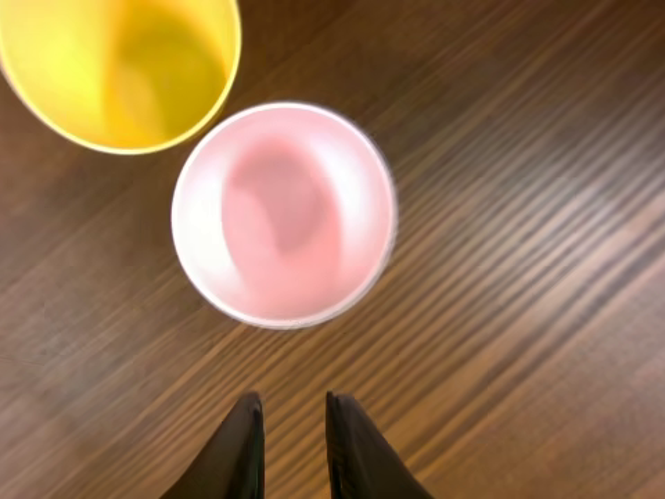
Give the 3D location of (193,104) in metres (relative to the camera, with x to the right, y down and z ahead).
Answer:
(-0.069, -0.072, 0.218)

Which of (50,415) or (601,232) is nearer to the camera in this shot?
(50,415)

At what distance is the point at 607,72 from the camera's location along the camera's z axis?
0.25 metres

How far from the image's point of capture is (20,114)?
209 mm

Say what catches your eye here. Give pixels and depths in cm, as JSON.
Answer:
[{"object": "yellow cup", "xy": [118, 69], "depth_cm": 20.9}, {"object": "pink cup", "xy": [284, 212], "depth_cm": 23.5}]

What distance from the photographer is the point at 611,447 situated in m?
0.29

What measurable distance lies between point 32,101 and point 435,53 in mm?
188

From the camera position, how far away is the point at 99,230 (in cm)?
22.3

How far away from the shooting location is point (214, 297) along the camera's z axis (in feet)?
0.51

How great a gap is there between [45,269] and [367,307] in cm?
17.2

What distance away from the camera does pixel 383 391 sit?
0.859 ft

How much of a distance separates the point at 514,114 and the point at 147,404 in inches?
10.05

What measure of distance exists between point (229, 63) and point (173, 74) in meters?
0.07

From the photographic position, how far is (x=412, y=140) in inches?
9.54

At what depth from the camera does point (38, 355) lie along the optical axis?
0.747 feet

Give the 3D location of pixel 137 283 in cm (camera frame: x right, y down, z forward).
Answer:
(-10.3, 1.8, 23.1)

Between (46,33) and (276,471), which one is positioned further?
(276,471)

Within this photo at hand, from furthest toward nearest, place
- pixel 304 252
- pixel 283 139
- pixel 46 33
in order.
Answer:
pixel 304 252
pixel 283 139
pixel 46 33
